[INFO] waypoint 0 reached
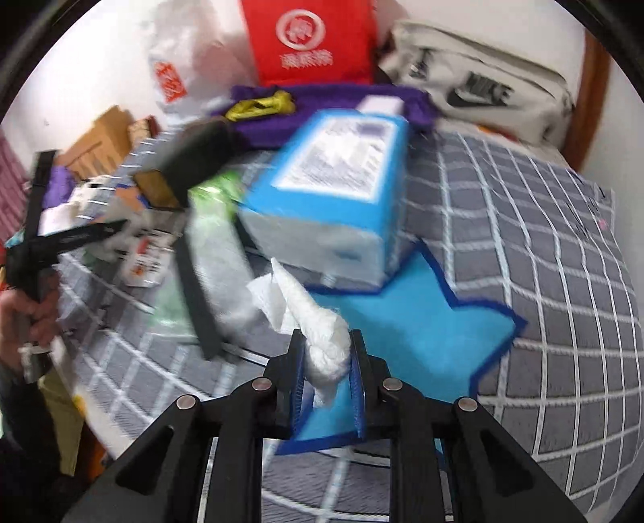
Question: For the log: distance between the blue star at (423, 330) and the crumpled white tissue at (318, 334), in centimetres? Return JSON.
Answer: {"estimate_cm": 7}

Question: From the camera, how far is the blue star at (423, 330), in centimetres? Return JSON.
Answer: {"estimate_cm": 14}

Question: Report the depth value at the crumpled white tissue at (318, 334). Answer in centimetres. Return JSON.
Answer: {"estimate_cm": 10}

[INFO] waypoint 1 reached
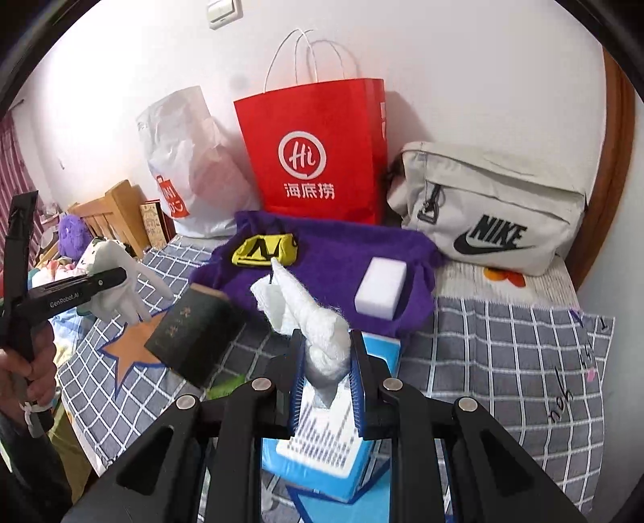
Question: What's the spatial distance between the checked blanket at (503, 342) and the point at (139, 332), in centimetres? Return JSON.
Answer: {"estimate_cm": 57}

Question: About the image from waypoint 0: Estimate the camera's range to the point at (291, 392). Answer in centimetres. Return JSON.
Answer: {"estimate_cm": 8}

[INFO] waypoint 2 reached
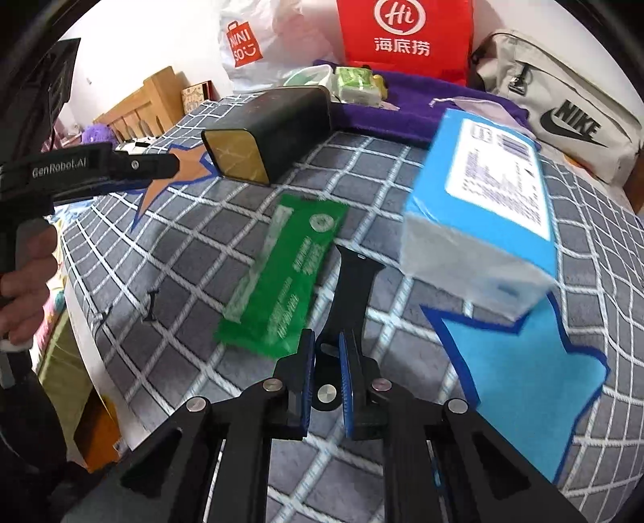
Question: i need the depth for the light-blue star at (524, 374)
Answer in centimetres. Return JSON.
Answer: {"estimate_cm": 10}

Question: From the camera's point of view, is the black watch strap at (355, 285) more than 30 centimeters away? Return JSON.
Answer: {"estimate": false}

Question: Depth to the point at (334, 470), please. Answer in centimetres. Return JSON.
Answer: {"estimate_cm": 10}

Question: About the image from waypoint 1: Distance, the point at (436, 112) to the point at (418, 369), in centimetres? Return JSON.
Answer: {"estimate_cm": 41}

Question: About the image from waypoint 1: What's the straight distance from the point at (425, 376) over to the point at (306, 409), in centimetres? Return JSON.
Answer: {"estimate_cm": 14}

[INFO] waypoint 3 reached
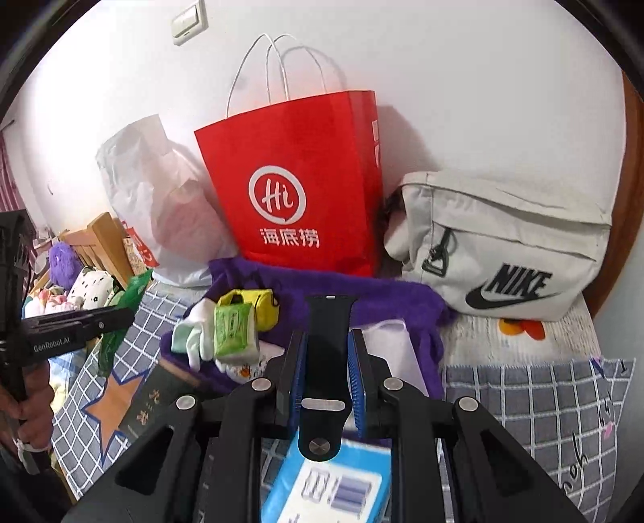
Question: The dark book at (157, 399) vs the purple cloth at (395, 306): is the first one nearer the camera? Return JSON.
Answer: {"estimate": true}

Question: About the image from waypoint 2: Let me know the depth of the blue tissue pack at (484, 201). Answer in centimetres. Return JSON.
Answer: {"estimate_cm": 10}

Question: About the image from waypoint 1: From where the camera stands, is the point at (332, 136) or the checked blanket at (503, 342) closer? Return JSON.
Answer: {"estimate": "checked blanket at (503, 342)"}

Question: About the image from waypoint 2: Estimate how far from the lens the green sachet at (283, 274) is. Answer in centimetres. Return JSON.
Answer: {"estimate_cm": 16}

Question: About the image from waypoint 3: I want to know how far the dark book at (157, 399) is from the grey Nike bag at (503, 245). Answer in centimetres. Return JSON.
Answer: {"estimate_cm": 43}

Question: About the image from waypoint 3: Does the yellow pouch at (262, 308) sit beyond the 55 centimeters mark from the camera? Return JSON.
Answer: {"estimate": false}

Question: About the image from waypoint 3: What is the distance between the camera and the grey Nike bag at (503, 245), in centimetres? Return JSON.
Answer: {"estimate_cm": 23}

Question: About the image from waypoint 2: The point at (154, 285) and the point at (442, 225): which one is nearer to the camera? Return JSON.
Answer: {"estimate": "point at (442, 225)"}

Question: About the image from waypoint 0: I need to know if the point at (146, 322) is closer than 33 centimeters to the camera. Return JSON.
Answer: {"estimate": true}

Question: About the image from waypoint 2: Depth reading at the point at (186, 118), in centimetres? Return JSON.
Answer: {"estimate_cm": 38}

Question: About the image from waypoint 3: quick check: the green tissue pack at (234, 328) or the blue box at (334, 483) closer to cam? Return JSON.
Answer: {"estimate": "blue box"}

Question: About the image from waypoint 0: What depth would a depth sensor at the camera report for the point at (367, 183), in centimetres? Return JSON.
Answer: {"estimate_cm": 14}

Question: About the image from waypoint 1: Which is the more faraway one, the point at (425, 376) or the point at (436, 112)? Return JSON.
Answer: {"estimate": "point at (436, 112)"}

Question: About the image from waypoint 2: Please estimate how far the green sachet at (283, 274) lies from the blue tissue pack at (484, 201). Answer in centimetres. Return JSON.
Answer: {"estimate_cm": 13}

